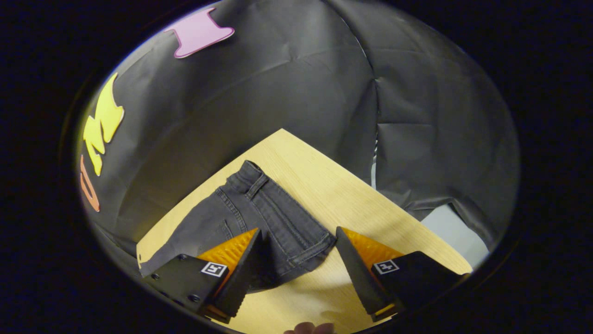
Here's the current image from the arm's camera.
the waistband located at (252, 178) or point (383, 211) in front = point (383, 211)
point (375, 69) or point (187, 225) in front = point (187, 225)
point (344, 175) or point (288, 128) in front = point (344, 175)
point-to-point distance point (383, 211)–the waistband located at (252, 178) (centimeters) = 17
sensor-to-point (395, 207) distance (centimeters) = 12
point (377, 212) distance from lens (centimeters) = 12
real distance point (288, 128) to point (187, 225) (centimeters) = 36
